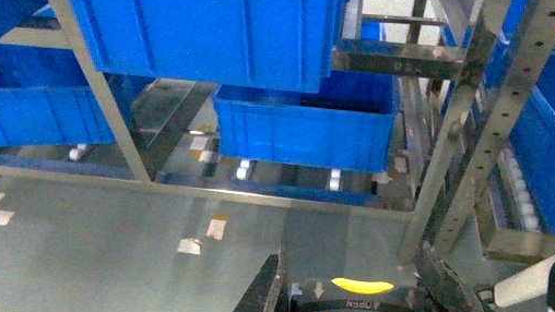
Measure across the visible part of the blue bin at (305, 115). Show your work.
Physical size: about 40.8 cm
Edge pixels: (214, 106), (392, 125)
Size in pixels = sqrt((392 - 214)^2 + (125 - 106)^2) = 179 px
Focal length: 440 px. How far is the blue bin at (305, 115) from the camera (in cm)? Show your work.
Depth = focal length * physical size / size in pixels = 440 * 40.8 / 179 = 100.3 cm
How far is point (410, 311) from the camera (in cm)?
8.9
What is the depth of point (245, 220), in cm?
129.1
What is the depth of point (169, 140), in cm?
113.4
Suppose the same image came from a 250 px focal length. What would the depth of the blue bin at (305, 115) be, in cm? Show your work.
Depth = focal length * physical size / size in pixels = 250 * 40.8 / 179 = 57.0 cm
